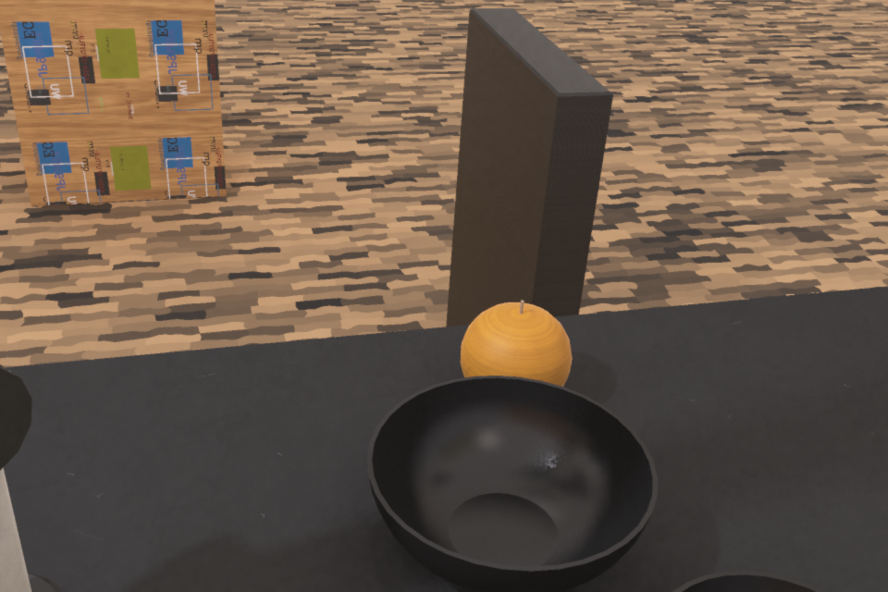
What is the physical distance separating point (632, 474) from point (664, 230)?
209.1cm

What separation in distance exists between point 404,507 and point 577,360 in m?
0.243

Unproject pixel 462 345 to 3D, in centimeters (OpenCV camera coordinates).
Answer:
(1.4, 3.7, 71.6)

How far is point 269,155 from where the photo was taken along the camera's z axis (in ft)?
9.491

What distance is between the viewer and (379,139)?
10.032 ft

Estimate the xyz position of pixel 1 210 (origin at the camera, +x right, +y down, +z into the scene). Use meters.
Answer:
(-1.143, -0.221, 2.489)

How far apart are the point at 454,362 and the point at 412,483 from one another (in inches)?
6.72

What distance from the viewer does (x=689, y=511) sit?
25.45 inches

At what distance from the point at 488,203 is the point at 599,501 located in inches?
45.69

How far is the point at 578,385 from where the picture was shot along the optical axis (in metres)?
0.763

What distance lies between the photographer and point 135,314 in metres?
2.113

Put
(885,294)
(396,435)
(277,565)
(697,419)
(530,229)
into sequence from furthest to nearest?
1. (530,229)
2. (885,294)
3. (697,419)
4. (396,435)
5. (277,565)

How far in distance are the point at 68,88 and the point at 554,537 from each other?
2138 mm

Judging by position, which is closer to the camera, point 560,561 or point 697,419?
point 560,561

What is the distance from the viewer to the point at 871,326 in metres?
0.866

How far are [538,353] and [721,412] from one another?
0.165m

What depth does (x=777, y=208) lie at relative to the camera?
279.1 cm

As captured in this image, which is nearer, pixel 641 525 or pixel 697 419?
pixel 641 525

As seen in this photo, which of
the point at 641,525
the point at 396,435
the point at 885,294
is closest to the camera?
the point at 641,525

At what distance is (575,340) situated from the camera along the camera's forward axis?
817 millimetres

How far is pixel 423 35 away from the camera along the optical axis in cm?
406.7

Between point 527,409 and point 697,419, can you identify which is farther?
point 697,419

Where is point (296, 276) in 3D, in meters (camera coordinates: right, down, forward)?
(-0.351, -0.047, 2.295)
